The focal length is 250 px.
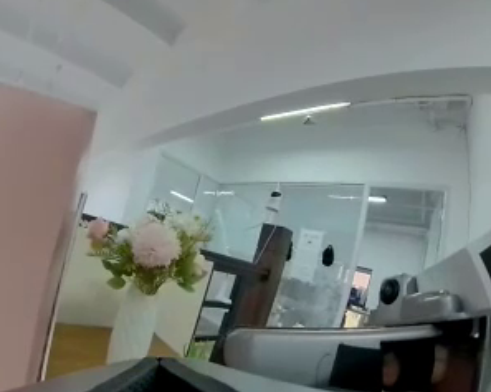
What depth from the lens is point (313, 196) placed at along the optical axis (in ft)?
11.803

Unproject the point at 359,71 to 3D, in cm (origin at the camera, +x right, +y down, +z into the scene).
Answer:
(69.8, -72.6, 147.9)

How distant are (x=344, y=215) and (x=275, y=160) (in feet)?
4.291

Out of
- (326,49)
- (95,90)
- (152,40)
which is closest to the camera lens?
(326,49)

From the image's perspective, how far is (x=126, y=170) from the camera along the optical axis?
319.6 centimetres

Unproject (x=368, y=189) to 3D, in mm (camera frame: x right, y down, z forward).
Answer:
(1525, -107, 3213)

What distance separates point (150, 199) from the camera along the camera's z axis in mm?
3458

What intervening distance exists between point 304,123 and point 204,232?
3120 mm

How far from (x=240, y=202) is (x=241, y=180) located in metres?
0.357

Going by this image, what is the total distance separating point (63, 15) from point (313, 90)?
124.42 inches

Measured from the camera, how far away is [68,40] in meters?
2.723

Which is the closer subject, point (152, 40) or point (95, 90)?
point (152, 40)

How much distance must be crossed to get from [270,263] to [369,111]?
2.539 metres

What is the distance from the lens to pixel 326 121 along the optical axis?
334.5 centimetres

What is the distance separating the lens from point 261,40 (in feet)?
6.751

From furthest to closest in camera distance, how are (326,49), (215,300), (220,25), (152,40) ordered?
(152,40)
(220,25)
(326,49)
(215,300)

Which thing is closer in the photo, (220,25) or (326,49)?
(326,49)

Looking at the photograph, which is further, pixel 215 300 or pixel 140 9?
pixel 140 9

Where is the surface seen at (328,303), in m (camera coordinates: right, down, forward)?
(1.078, 1.274, 3.018)

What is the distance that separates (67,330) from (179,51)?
3.260 metres

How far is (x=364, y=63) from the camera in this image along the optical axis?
1.474m

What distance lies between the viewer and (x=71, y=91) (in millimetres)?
3662

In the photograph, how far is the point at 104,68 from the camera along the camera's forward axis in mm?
3364
